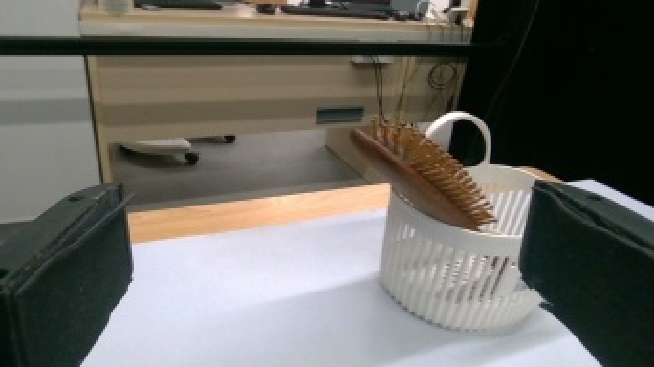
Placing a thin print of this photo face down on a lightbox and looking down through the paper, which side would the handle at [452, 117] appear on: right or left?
left
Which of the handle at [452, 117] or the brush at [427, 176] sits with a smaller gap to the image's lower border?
the brush
